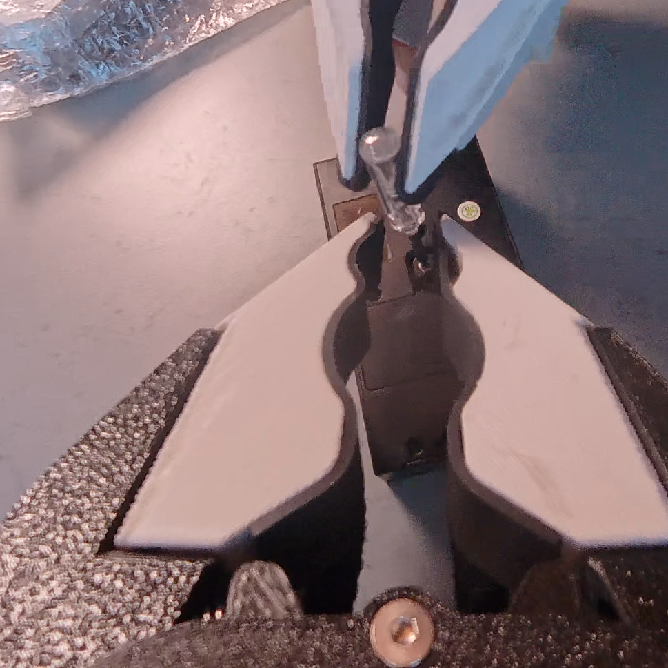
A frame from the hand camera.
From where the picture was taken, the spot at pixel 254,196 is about twenty-two centimetres away.
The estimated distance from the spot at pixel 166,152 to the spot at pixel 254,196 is five centimetres.
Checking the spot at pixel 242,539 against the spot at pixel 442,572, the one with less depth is the spot at pixel 242,539.
